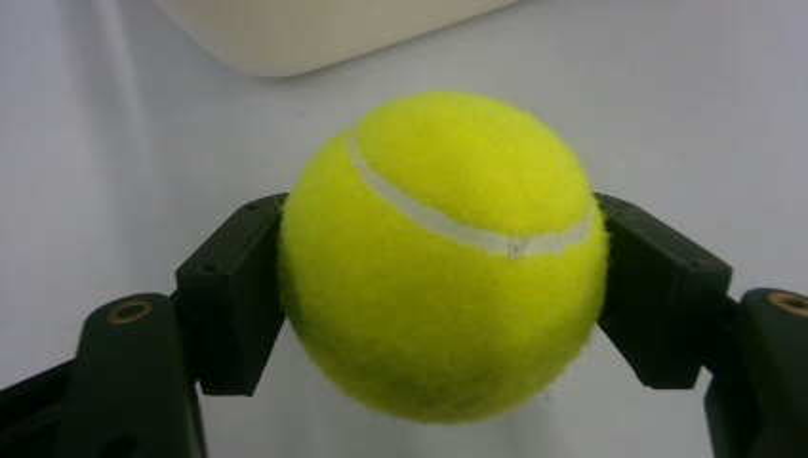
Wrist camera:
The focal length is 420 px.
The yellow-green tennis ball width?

Around 6.3 cm across.

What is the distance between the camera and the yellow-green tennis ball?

Roughly 6.8 cm.

